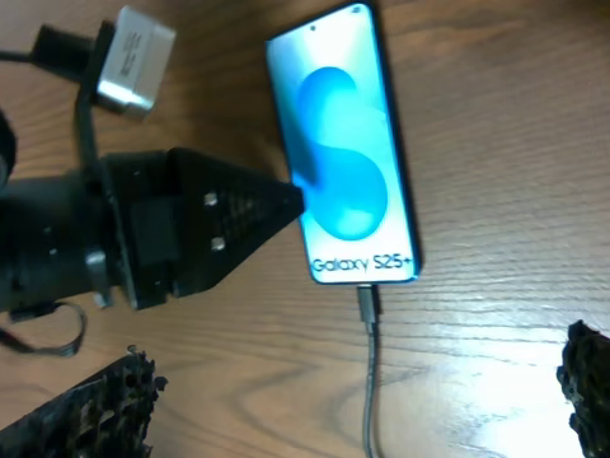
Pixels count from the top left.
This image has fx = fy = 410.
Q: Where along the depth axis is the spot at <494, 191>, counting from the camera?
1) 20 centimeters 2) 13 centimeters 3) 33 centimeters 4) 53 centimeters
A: 1
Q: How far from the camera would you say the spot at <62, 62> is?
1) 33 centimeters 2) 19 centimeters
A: 2
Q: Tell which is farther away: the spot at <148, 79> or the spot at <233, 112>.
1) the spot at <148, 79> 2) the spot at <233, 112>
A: 2
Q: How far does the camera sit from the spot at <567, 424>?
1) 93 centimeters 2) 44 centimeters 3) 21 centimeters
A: 3
